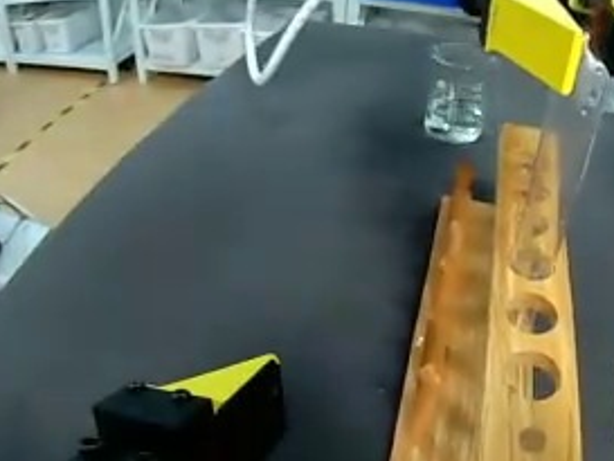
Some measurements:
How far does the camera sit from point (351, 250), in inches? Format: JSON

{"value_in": 13.1}

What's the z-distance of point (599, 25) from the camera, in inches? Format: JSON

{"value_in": 4.6}

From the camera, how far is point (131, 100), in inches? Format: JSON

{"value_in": 89.6}

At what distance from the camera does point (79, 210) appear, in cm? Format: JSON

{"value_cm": 38.1}

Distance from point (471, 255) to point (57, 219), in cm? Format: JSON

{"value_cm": 169.0}

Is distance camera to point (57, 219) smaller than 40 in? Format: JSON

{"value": false}

